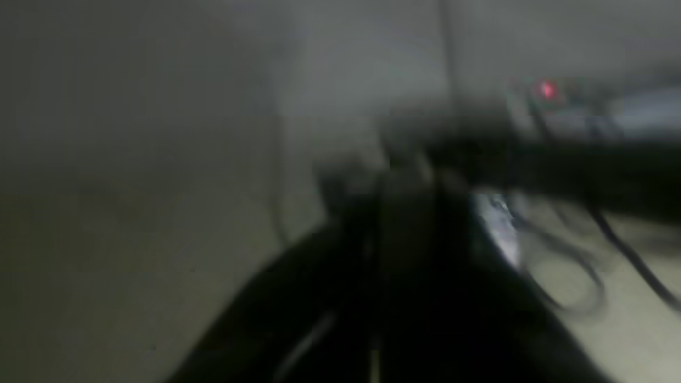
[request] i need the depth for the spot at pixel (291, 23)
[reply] 150 millimetres
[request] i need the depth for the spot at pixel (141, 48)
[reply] 149 millimetres
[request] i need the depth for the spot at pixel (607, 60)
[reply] 155 millimetres
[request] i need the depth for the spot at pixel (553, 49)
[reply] 154 millimetres
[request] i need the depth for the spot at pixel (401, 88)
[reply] 152 millimetres
